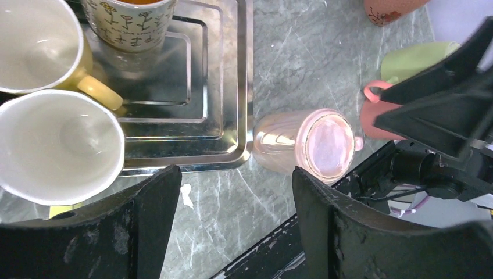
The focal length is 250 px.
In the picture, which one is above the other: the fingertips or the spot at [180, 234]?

The fingertips

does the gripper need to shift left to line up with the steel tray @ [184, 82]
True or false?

True

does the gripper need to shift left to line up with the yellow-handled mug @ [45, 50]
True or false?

True

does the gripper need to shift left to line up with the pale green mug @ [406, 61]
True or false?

False

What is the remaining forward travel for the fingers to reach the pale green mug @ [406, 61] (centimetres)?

29.9 cm

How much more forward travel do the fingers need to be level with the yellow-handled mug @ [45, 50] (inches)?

5.9 in

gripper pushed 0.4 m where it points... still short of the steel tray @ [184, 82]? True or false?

False

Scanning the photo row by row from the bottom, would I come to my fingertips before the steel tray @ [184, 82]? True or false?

True

